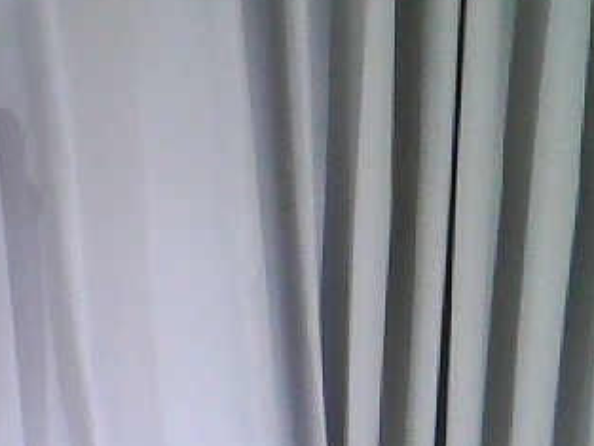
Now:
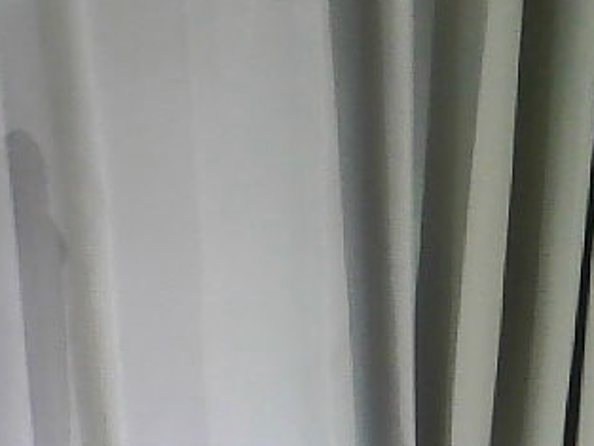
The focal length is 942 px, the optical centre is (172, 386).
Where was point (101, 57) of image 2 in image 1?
[66, 51]
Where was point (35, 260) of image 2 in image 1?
[16, 211]
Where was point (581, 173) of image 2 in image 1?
[444, 142]
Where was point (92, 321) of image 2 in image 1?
[62, 256]
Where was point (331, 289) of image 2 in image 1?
[248, 232]
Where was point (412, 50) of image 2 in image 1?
[309, 45]
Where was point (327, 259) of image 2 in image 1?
[244, 208]
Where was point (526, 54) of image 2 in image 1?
[401, 48]
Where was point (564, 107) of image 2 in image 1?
[430, 90]
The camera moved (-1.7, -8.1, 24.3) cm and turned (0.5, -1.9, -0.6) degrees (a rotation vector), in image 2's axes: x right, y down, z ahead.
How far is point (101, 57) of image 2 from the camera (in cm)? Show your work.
In image 1: (66, 51)
Lens distortion: small
Corrected for the turn = (66, 51) rotated by (-0.5, 1.9, 0.6) degrees = (101, 60)
Parallax in y = 60 - 57 = 3 px, too small to triangulate
Depth ≈ 77.8 cm
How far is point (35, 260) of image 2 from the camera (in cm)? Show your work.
In image 1: (16, 211)
Lens distortion: small
Corrected for the turn = (16, 211) rotated by (-0.5, 1.9, 0.6) degrees = (50, 219)
Parallax in y = 219 - 260 = -41 px
Pixels from centre = 219 - 386 = -167 px
Depth = (focal length × move down - pixels from centre × move ahead) / parallax = (942 × (-8.1) - (-167) × 24.3) / (-41) = (-7630.2 - (-4058.1)) / (-41) = -3572.1 / (-41) = 87.1 cm
